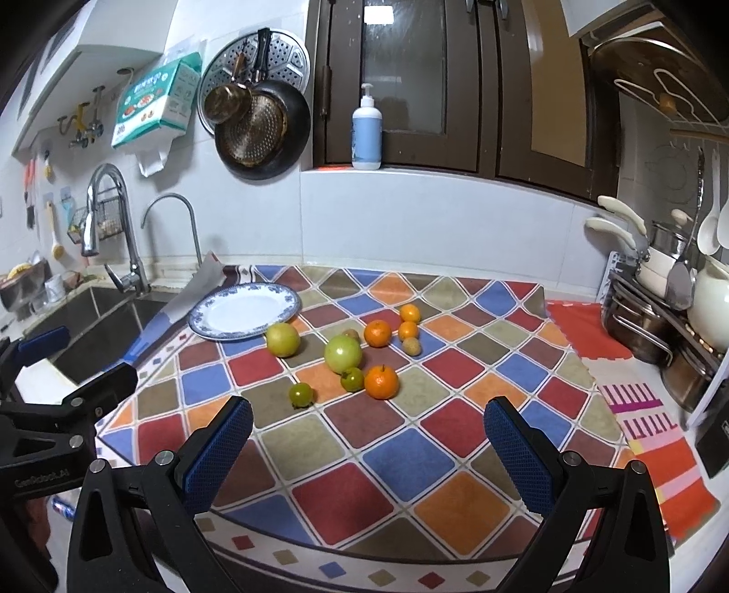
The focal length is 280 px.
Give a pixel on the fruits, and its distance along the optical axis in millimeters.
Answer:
(343, 354), 344 millimeters

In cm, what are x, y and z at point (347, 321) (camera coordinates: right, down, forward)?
(-3.5, 1.3, 47.7)

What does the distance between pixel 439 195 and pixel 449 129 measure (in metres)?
0.167

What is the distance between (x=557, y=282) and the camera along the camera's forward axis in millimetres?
539

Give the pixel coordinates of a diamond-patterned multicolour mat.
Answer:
[410, 461]

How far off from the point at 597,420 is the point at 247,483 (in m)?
0.421

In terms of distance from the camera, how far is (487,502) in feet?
0.653

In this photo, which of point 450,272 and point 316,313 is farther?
point 450,272

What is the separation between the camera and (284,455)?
246 millimetres

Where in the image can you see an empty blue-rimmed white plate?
(201, 319)

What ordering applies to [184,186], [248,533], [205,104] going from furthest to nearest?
[184,186] > [205,104] > [248,533]

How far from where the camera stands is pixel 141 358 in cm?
34.9

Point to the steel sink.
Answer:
(91,319)

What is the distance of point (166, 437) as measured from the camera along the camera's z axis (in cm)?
23.7

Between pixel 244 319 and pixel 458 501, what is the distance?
0.435 meters

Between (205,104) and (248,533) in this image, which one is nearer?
(248,533)

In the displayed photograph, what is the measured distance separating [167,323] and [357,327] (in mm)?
380

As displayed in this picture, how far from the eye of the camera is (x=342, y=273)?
1.875 feet

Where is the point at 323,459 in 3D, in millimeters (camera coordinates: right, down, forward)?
(-44, 142, 246)

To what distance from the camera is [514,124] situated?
1.469 feet

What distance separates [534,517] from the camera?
174 millimetres
